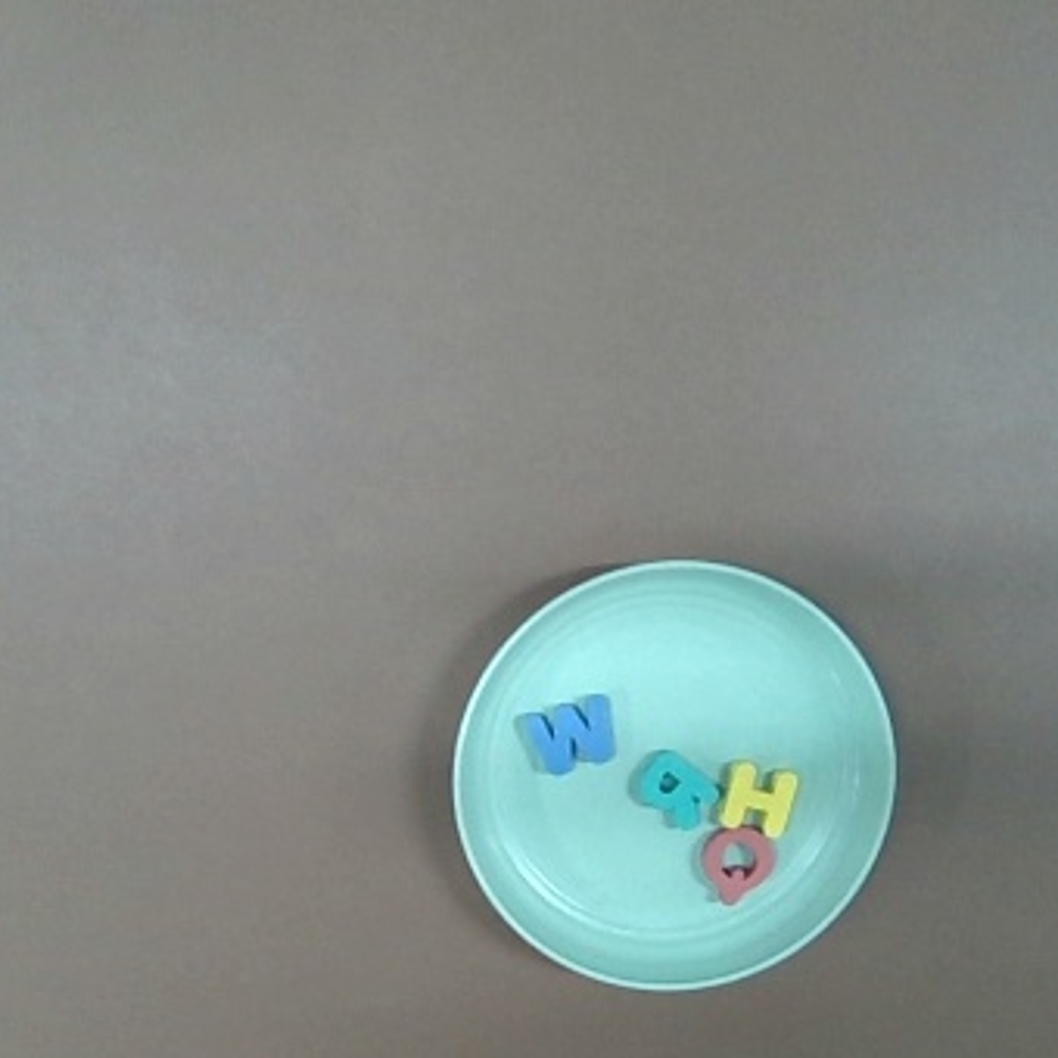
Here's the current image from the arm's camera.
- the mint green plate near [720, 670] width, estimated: 7.8 inches
